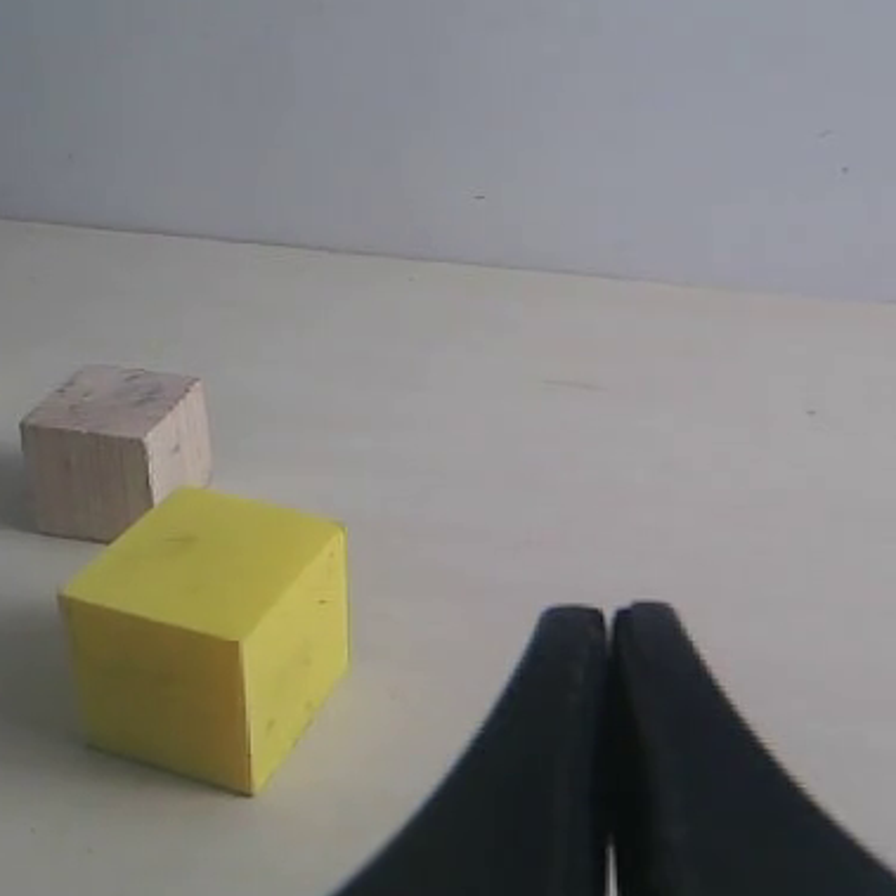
When the gripper slides sideways to push the small wood cube @ column 117, row 438, which side of the gripper trails, left or right, from the camera's view?
Right
If objects in the photo were listed from top to bottom, which of the small wood cube @ column 117, row 438 or the yellow cube @ column 206, row 620 would come later?
The yellow cube
